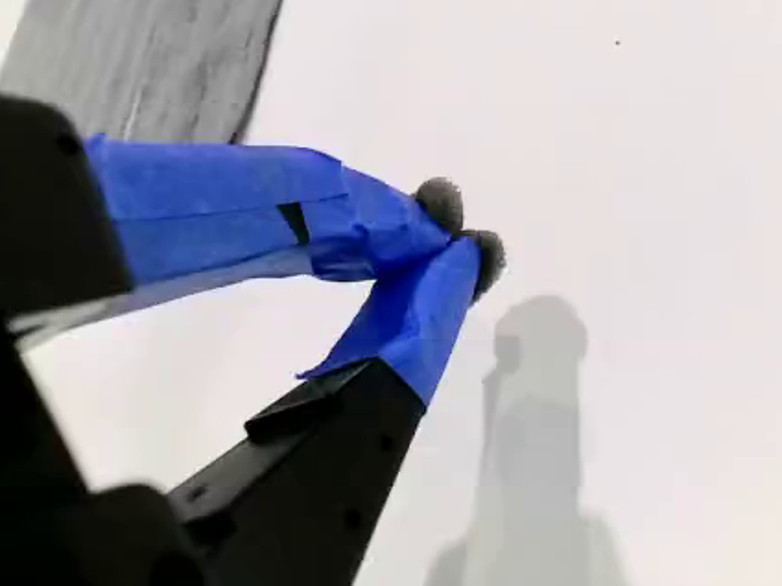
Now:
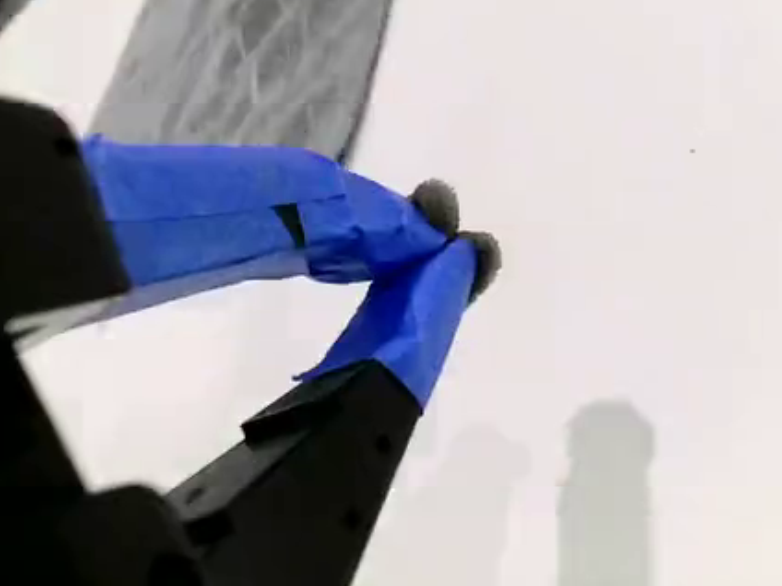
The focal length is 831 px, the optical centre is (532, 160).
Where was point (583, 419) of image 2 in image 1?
[497, 345]
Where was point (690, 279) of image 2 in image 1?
[608, 185]
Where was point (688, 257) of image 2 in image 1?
[606, 161]
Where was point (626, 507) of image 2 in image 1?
[541, 437]
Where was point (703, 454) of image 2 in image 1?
[621, 374]
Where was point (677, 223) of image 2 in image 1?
[594, 125]
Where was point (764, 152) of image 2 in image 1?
[686, 38]
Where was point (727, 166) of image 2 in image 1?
[647, 58]
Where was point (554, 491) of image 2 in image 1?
[466, 424]
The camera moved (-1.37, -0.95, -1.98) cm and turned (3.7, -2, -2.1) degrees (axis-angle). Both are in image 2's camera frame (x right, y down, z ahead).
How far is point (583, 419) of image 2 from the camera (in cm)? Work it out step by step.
Match in image 1: (497, 345)
Lens distortion: small
With the camera's turn undone = (497, 345) rotated by (-3.7, 2, 2.1) degrees = (518, 401)
Parallax in x = 518 - 583 = -65 px
Pixels from centre = 518 - 532 = -14 px
Depth = (focal length · move right - pixels from centre · move ahead) / parallax = (831 · (-1.37) - (-14) · (-1.98)) / (-65) = (-1138.47 - 27.72) / (-65) = -1166.19 / (-65) = 17.9 cm
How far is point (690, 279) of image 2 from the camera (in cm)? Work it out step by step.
Match in image 1: (608, 185)
Lens distortion: small
With the camera's turn undone = (608, 185) rotated by (-3.7, 2, 2.1) degrees = (636, 242)
Parallax in x = 636 - 690 = -54 px
Pixels from centre = 636 - 532 = 104 px
Depth = (focal length · move right - pixels from centre · move ahead) / parallax = (831 · (-1.37) - 104 · (-1.98)) / (-54) = (-1138.47 - (-205.92)) / (-54) = -932.55 / (-54) = 17.3 cm
